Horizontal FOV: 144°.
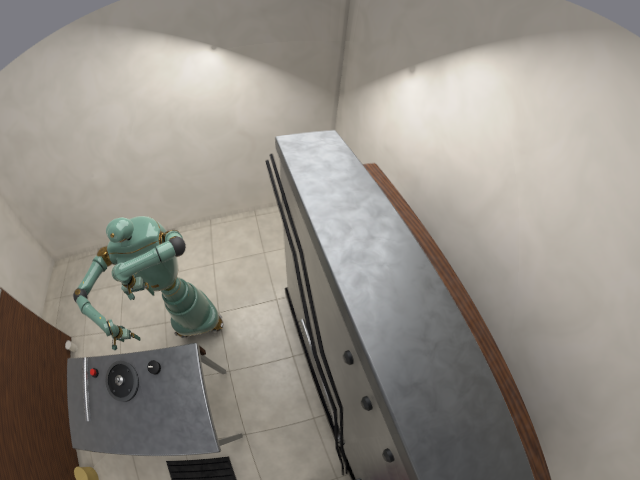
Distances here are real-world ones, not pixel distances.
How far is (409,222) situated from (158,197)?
2678mm

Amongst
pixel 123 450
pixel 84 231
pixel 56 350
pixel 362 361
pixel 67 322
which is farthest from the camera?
pixel 84 231

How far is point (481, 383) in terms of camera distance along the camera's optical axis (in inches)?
20.40

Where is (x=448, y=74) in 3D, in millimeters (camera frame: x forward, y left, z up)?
(1024, -680, 876)

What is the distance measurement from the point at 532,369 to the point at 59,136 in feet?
13.31

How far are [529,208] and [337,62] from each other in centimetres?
211.5

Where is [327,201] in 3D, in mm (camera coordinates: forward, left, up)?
(906, -27, 138)

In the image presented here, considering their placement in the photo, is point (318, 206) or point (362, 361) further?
point (318, 206)

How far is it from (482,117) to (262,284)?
7.741 ft

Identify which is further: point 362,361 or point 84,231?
point 84,231

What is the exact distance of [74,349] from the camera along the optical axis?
169.2 cm

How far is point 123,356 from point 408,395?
1726 millimetres

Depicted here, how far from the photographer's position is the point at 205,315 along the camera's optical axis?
6.422 ft

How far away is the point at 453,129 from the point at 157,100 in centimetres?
235.1

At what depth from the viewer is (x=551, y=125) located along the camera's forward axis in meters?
0.61

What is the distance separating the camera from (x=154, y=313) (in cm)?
220.3

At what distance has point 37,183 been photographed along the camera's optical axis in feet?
5.05

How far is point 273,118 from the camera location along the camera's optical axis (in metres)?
2.32

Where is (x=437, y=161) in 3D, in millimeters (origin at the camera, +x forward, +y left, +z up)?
(1333, -690, 461)

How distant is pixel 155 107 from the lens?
5.772ft

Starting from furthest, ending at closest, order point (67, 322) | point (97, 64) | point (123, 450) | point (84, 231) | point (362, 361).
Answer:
point (84, 231), point (67, 322), point (97, 64), point (123, 450), point (362, 361)

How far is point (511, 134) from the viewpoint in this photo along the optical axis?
813 mm

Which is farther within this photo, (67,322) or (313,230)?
(67,322)
